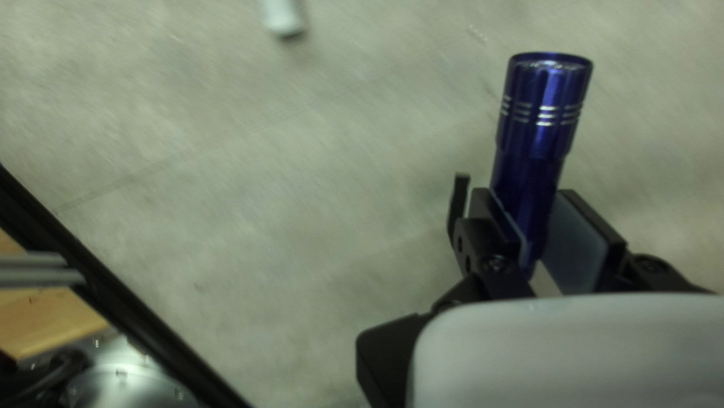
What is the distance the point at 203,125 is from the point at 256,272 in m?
0.12

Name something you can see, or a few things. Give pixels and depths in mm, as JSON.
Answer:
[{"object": "blue metallic flashlight", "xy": [543, 114], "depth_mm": 120}]

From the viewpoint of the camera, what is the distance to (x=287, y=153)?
263 mm

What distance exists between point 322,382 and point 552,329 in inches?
14.43

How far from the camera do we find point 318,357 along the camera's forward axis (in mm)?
380

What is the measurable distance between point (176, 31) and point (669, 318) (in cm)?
24.5

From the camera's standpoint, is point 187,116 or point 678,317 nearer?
point 678,317

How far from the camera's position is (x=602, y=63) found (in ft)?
0.77

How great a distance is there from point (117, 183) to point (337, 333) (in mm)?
212

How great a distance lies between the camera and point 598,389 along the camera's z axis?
6.4cm

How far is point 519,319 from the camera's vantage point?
77mm

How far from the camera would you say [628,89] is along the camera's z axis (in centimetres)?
24.4

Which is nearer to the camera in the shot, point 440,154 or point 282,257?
point 440,154

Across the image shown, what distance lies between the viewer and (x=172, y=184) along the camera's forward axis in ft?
0.90

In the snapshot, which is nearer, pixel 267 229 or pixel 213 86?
pixel 213 86

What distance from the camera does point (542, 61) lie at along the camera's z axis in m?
0.12

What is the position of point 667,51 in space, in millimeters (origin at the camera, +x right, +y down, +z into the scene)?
(176, -88, 232)

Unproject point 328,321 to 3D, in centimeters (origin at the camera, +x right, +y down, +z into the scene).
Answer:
(-3.0, 10.2, 35.2)
